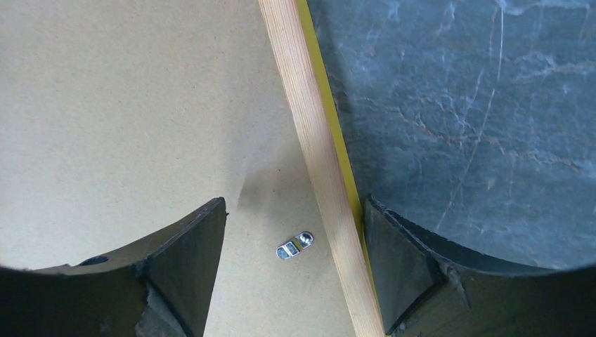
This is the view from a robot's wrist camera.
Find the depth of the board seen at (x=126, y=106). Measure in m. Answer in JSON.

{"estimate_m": 0.171}

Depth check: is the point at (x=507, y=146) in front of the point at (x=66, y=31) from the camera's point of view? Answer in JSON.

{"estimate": true}

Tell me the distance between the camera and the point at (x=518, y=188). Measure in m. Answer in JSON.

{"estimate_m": 0.130}

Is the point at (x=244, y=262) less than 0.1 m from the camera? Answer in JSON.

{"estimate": false}

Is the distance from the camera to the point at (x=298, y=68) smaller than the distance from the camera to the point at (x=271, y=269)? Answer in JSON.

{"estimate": true}

